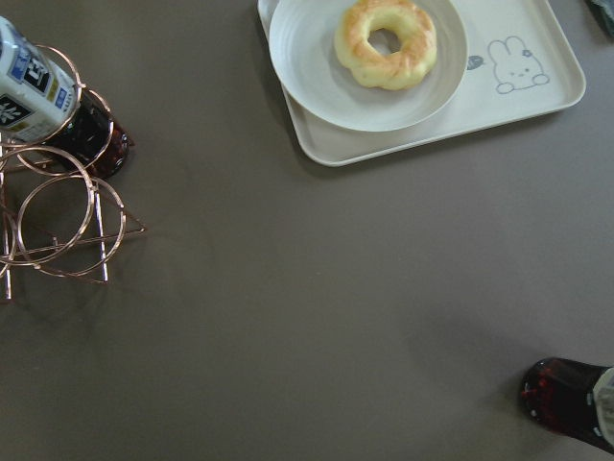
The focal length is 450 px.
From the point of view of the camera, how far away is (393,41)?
46.2cm

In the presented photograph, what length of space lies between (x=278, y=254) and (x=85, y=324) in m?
0.183

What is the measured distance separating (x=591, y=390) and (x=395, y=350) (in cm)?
15.0

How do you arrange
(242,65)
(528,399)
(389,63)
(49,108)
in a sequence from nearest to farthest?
(49,108) → (528,399) → (389,63) → (242,65)

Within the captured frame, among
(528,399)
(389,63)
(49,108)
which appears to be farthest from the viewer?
(389,63)

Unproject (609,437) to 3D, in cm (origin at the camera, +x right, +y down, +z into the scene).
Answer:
(19.2, 13.0, 28.2)

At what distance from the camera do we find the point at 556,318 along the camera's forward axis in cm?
41.0

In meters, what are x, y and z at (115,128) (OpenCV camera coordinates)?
(-0.169, -0.092, 0.393)

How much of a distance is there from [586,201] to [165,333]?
0.421m

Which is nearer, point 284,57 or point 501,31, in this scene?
point 284,57

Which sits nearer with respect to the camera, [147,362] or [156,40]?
[147,362]

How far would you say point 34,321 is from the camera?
39.8 centimetres

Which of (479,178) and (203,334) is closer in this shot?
(203,334)

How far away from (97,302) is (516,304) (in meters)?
0.383

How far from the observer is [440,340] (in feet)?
1.320

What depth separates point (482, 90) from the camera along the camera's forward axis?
462 millimetres

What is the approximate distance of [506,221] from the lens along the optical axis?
430mm

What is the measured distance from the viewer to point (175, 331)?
399mm

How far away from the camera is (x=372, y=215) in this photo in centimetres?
42.8

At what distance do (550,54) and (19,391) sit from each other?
0.611 m

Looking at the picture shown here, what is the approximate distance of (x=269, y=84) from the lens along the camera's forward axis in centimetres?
45.8

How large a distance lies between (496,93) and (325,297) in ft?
0.904

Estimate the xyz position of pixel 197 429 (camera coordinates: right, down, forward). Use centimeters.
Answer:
(-9.4, 16.8, 38.0)
